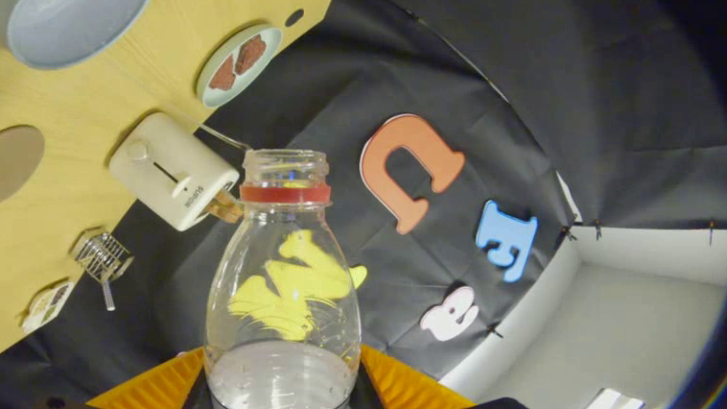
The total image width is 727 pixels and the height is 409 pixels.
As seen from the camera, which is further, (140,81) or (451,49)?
(451,49)

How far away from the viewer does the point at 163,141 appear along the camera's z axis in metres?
0.358

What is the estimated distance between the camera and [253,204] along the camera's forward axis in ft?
0.313

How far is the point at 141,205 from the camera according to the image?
2.042 feet

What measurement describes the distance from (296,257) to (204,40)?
42.0 cm

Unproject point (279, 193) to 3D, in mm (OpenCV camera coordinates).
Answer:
(-26, -4, 94)

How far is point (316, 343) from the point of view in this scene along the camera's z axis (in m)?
0.090

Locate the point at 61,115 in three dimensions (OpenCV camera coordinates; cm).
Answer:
(-29.4, -11.6, 19.6)

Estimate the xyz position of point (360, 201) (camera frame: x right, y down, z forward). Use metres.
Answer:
(-0.008, -0.011, 0.870)

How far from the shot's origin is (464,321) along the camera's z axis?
3.771 feet

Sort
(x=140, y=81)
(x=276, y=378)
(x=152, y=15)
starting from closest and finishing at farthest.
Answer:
(x=276, y=378) → (x=152, y=15) → (x=140, y=81)

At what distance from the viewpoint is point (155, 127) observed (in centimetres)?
35.9

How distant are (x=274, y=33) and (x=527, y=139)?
3.204 ft

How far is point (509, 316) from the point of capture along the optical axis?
1308 millimetres

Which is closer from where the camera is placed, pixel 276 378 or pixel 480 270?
pixel 276 378

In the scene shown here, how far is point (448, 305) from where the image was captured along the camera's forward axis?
1.093m

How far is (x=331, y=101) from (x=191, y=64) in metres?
0.459

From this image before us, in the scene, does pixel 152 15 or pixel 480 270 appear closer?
pixel 152 15

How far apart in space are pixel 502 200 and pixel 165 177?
3.586 ft

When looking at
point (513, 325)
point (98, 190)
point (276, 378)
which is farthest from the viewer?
point (513, 325)

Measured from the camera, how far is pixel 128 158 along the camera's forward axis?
334 millimetres

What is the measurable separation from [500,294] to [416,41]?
1135mm
